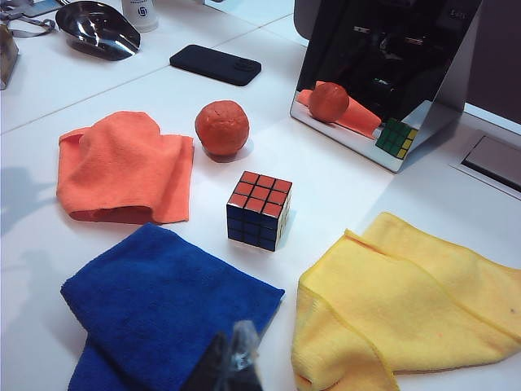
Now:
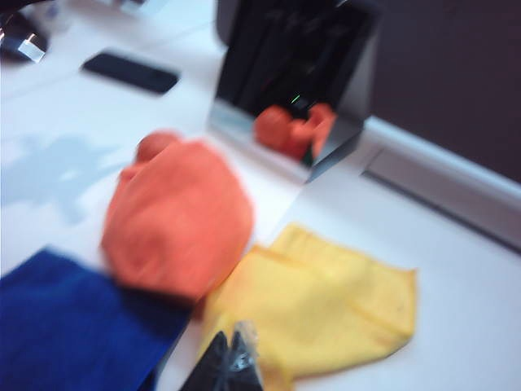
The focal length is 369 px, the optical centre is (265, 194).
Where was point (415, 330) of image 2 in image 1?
out of view
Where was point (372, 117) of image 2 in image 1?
[468, 104]
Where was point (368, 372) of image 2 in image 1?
[477, 376]
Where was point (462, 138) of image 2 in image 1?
out of view
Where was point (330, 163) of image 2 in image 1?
[425, 151]
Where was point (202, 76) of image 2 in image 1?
[281, 69]
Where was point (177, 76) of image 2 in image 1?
[256, 70]
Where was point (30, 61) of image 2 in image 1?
[124, 58]
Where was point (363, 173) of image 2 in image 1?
[462, 164]
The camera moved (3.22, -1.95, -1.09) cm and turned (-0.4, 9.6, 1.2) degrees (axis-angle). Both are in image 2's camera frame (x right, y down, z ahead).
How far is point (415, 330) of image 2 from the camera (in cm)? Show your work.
Match in image 1: out of view, so can't triangulate
Depth ~ 39.8 cm
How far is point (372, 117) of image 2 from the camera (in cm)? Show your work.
Match in image 1: (468, 104)
Lens distortion: small
With the camera's turn undone = (468, 104) rotated by (0.4, -9.6, -1.2) degrees = (392, 105)
Disparity in x = 392 - 372 = 20 px
Pixels from centre = 392 - 265 = 127 px
Depth = (focal length * move right - pixels from centre * move ahead) / disparity = (369 * 3.22 - 127 * (-1.09)) / 20 = (1188.18 - (-138.43)) / 20 = 1326.61 / 20 = 66.3 cm
